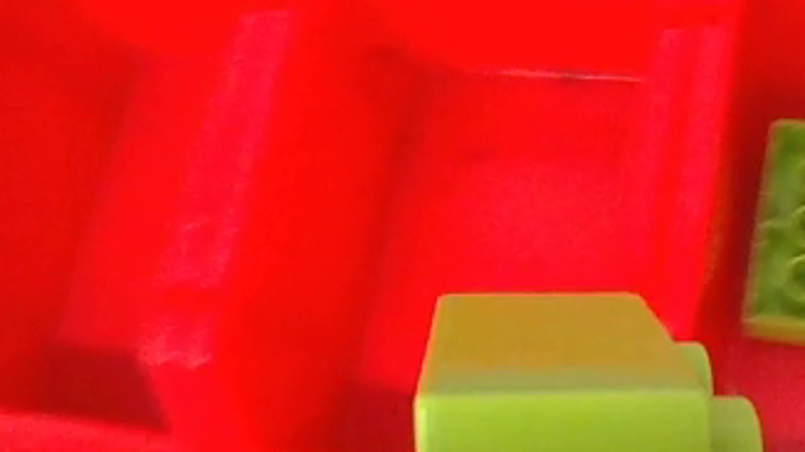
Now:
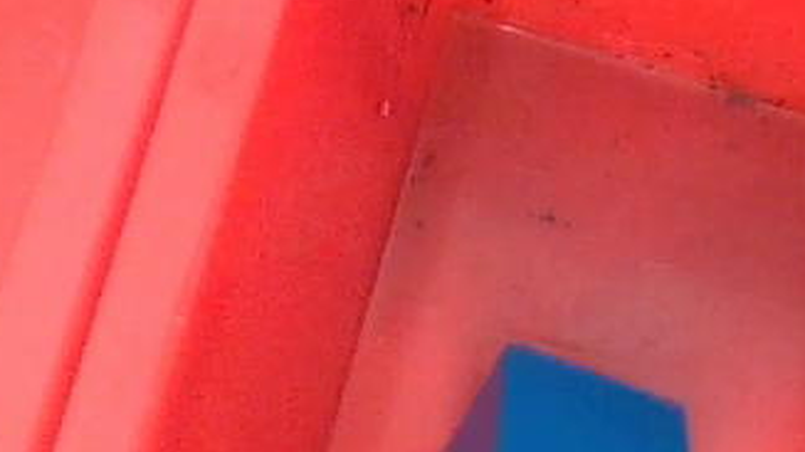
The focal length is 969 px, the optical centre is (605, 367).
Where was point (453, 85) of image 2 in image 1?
[423, 101]
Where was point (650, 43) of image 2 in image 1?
[512, 55]
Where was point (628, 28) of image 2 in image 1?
[497, 48]
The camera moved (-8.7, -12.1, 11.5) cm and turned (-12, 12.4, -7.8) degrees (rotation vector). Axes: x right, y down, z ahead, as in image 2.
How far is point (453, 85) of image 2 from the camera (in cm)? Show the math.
In image 1: (423, 101)
Lens distortion: small
Corrected for the turn = (423, 101) rotated by (12, -12.4, 7.8) degrees = (225, -204)
Disparity in y = -204 - 85 = -289 px
Pixels from centre = -204 - 367 = -571 px
Depth = (focal length * move down - pixels from centre * move ahead) / disparity = (969 * (-12.1) - (-571) * 11.5) / (-289) = (-11724.9 - (-6566.5)) / (-289) = -5158.4 / (-289) = 17.8 cm
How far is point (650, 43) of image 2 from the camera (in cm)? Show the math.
In image 1: (512, 55)
Lens distortion: small
Corrected for the turn = (512, 55) rotated by (12, -12.4, 7.8) degrees = (337, -236)
Disparity in x = 337 - 650 = -313 px
Pixels from centre = 337 - 605 = -268 px
Depth = (focal length * move right - pixels from centre * move ahead) / disparity = (969 * (-8.7) - (-268) * 11.5) / (-313) = (-8430.3 - (-3082)) / (-313) = -5348.3 / (-313) = 17.1 cm
